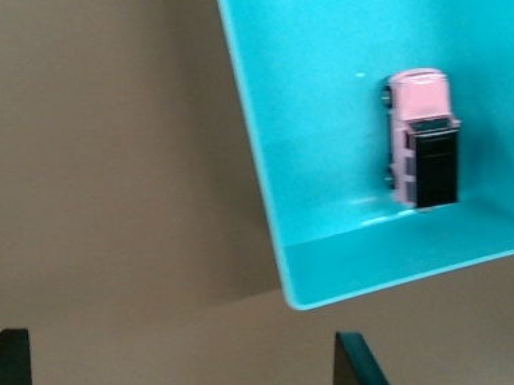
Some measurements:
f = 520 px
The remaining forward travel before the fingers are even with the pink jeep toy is 309 mm.
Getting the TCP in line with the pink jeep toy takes 197 mm to the right and 7 mm up.
